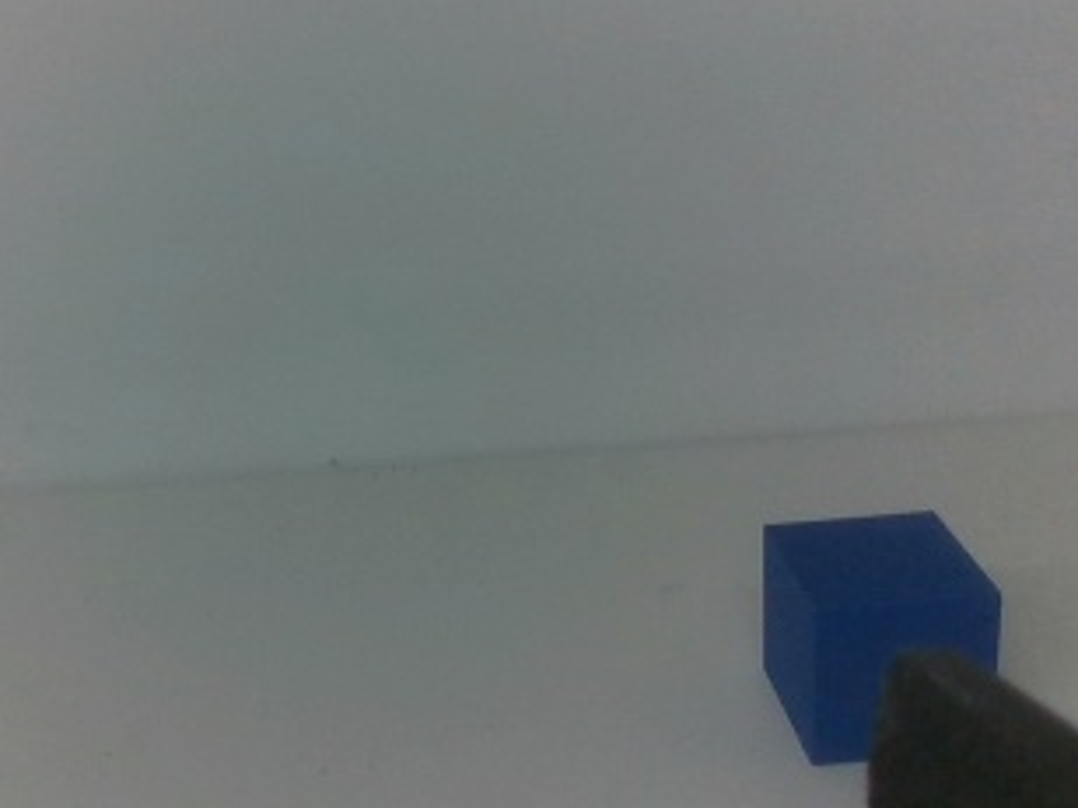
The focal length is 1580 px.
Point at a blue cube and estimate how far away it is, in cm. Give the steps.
Pixel: (876, 585)
Endpoints: (763, 647), (1000, 627)
Size in pixels = √((1000 - 763)² + (647 - 627)²) = 238 px
Physical size ≈ 6.9 cm
Depth = focal length · physical size / size in pixels = 1580 · 6.9 / 238 = 45.8 cm
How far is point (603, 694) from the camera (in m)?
0.493
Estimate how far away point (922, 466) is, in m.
0.615
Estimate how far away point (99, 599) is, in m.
0.583
